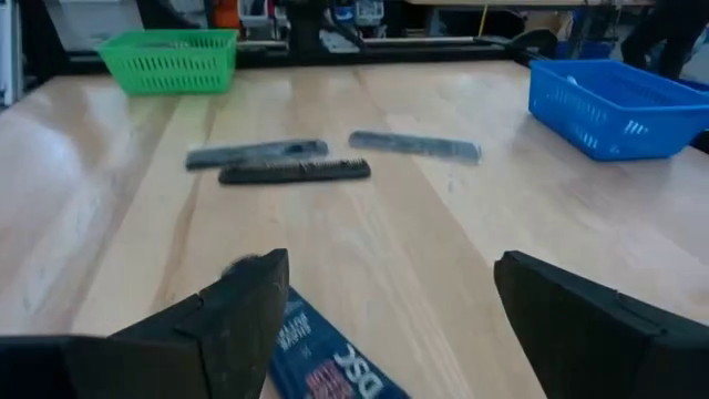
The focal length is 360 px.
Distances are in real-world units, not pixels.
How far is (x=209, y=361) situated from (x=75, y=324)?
17.5 centimetres

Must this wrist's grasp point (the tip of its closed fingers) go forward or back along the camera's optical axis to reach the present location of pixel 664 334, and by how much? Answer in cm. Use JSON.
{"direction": "back", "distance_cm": 5.0}

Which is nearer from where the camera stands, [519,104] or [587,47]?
[519,104]

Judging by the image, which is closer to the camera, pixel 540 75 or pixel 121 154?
pixel 121 154

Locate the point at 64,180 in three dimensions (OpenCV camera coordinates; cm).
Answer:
(-23.7, -1.9, 29.3)

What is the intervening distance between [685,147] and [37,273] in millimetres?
571

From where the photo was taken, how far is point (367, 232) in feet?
0.83

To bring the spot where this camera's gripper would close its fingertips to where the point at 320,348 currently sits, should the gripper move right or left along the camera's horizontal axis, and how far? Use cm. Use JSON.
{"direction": "left", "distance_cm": 2.6}

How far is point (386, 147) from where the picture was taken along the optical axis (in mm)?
354

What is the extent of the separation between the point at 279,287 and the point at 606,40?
3.65m

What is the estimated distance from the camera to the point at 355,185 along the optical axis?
300 mm

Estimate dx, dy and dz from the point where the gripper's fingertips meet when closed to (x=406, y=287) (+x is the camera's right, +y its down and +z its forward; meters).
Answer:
(0.019, 0.031, 0.105)

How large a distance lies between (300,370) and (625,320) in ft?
0.42

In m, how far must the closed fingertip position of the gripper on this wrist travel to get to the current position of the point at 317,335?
0.08

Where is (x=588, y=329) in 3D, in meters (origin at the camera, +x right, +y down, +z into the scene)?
(0.046, 0.025, 0.070)

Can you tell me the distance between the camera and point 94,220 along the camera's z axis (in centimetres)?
25.2

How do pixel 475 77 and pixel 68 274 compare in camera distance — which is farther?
pixel 475 77

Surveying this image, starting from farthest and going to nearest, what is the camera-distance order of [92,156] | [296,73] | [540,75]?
[296,73], [540,75], [92,156]

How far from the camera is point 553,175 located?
0.32 meters

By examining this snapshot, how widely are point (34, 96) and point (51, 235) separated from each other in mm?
313

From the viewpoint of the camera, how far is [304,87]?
0.50 metres

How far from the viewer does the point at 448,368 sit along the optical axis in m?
0.17

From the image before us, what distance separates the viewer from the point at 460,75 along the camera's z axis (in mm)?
559

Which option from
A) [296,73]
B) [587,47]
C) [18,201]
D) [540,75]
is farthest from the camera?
[587,47]

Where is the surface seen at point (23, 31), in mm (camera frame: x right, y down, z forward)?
(-420, -218, 458)

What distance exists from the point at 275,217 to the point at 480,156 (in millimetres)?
204

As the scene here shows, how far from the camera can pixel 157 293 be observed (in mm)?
203
